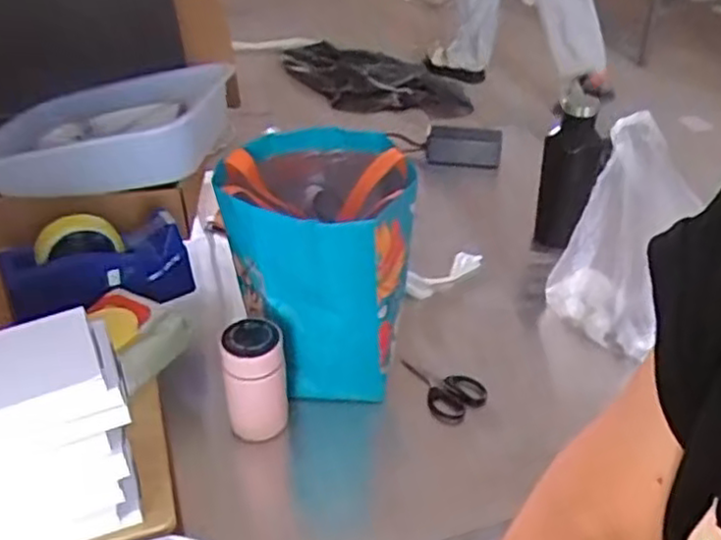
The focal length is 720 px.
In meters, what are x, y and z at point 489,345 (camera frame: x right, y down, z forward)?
(0.167, 0.097, 0.931)

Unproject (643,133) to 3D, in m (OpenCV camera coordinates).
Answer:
(0.363, -0.176, 0.922)

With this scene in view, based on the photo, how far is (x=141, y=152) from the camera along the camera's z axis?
106.7cm

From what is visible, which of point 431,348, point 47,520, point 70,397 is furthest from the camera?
point 431,348

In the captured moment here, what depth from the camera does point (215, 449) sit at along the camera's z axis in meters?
0.804

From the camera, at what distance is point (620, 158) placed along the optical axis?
901 millimetres

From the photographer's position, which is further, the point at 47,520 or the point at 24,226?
the point at 24,226

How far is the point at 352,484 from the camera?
76.9 centimetres

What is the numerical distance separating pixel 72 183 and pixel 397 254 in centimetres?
64.7

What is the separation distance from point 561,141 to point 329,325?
47.6cm

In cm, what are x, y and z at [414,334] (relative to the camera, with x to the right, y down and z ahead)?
(7.2, 8.6, 96.7)

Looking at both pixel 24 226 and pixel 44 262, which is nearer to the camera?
pixel 44 262

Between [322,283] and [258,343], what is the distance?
0.088 metres

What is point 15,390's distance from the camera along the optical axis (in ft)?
1.707

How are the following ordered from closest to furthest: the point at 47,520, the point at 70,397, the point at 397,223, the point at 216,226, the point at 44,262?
the point at 70,397
the point at 47,520
the point at 397,223
the point at 44,262
the point at 216,226

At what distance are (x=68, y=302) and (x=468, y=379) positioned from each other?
0.481 metres

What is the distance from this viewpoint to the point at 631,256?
0.870 m

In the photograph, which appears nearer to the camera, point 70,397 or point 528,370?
point 70,397

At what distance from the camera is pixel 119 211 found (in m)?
1.004

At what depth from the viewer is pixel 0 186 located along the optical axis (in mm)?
1022

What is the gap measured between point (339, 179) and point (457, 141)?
0.482 m

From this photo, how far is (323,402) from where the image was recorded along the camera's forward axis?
2.754ft

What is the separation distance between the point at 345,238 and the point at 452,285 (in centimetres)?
36.3
